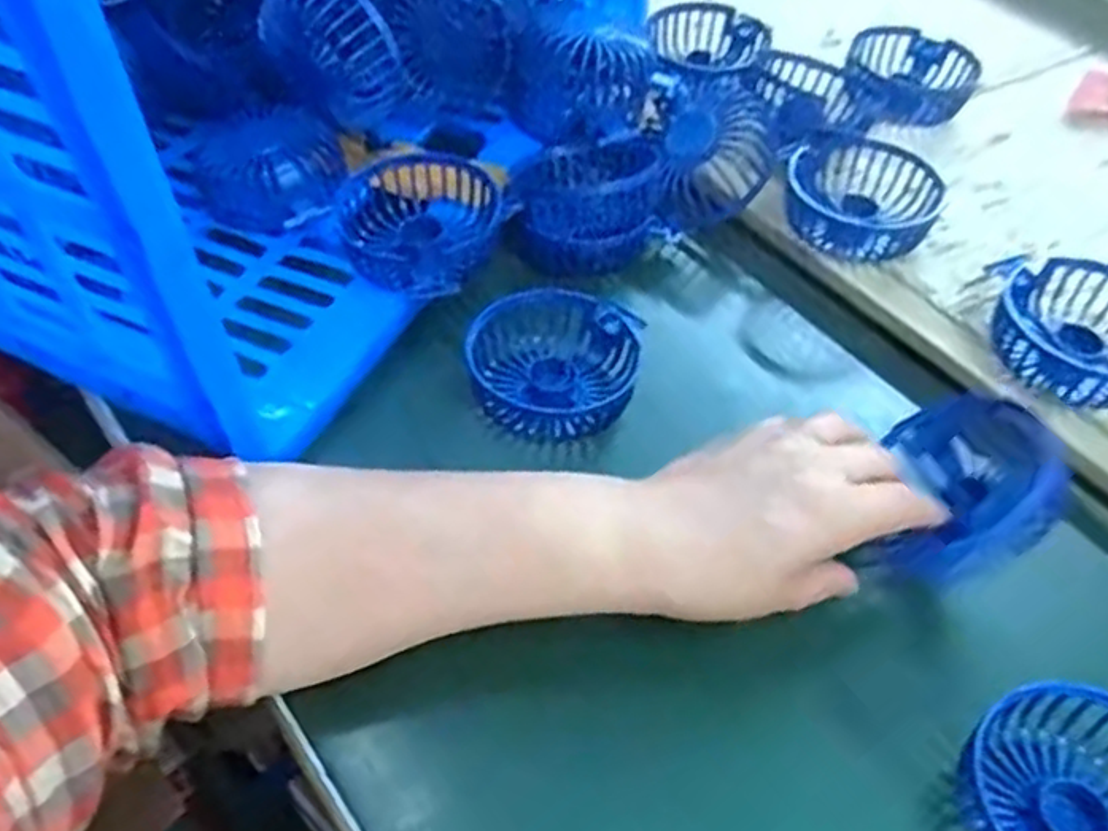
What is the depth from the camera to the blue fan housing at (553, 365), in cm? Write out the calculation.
Edges: (463, 360), (639, 360)
Real span parallel to the image plane ≈ 9.6 cm
Apparent span = 639 − 463 = 176 px
Focal length ≈ 890 px
Depth = focal length × real span / apparent span = 890 × 9.6 / 176 = 48.5 cm
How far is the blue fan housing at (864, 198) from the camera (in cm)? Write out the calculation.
Edges: (784, 195), (945, 195)
Real span parallel to the image plane ≈ 9.8 cm
Apparent span = 945 − 784 = 161 px
Depth = focal length × real span / apparent span = 890 × 9.8 / 161 = 54.2 cm
